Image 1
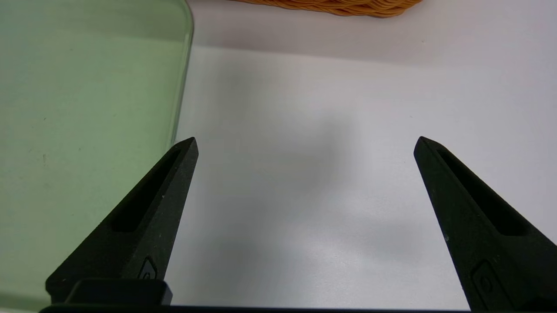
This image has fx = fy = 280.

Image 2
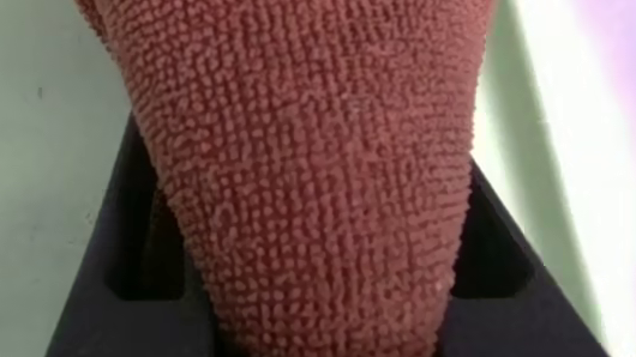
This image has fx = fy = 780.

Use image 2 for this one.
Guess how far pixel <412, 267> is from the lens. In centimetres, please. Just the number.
7.4

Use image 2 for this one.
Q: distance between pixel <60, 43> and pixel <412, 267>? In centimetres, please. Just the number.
12.1

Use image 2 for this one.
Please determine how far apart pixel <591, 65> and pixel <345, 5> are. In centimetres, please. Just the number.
16.9

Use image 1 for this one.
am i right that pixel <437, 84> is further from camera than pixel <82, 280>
yes

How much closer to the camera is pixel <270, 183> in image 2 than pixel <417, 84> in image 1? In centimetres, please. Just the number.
16.3

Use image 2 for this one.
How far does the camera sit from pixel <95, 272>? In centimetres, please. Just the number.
8.0

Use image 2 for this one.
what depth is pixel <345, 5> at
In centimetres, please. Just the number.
7.1

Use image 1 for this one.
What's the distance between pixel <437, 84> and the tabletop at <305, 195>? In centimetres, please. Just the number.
14.4

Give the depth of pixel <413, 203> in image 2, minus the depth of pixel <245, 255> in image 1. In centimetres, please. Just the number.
-14.5

